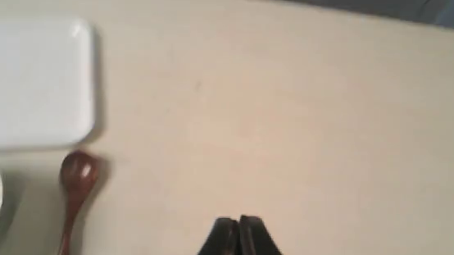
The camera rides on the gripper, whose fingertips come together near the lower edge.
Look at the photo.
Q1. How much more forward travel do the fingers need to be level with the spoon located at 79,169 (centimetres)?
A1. Around 29.9 cm

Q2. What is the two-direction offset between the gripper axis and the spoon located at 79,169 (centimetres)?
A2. 17.1 cm left, then 11.2 cm down

